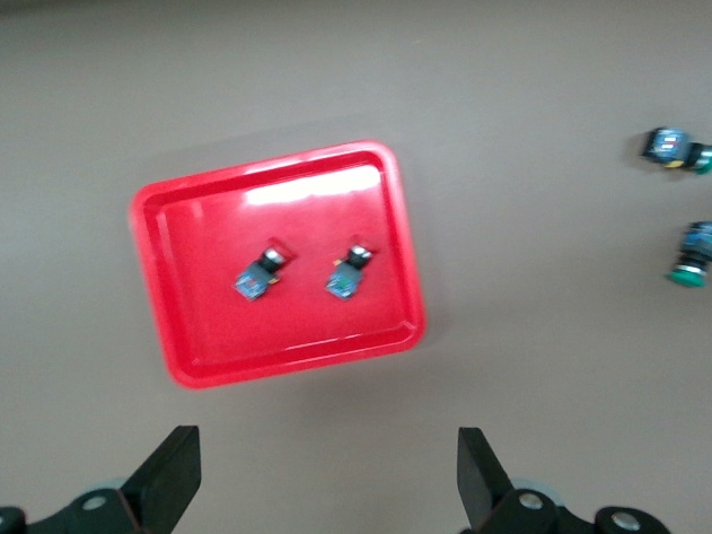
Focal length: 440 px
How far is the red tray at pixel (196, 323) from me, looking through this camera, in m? Measured from the camera, the red tray at pixel (196, 323) is 0.580m away.
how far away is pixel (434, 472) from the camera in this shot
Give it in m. Looking through the camera, pixel (434, 472) is about 0.607m away.
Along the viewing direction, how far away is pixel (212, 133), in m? The distance from the camera to pixel (212, 133) is 0.556m.
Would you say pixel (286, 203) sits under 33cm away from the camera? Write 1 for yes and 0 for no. 0
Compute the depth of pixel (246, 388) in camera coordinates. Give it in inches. The range from the camera to pixel (246, 388) is 23.4in.
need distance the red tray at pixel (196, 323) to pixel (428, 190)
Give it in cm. Pixel (428, 190) lies at a distance from the red tray at pixel (196, 323) of about 35.0cm.
